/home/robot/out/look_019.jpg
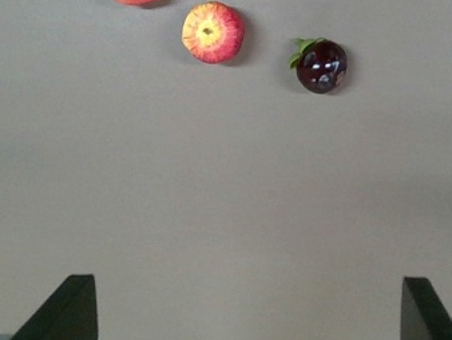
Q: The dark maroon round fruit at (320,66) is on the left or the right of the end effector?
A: right
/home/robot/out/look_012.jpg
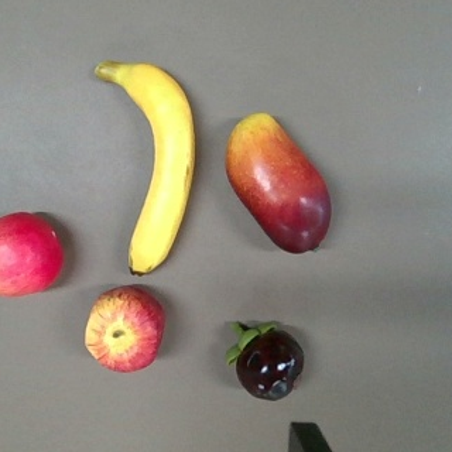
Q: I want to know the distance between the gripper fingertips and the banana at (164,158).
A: 32.5 cm
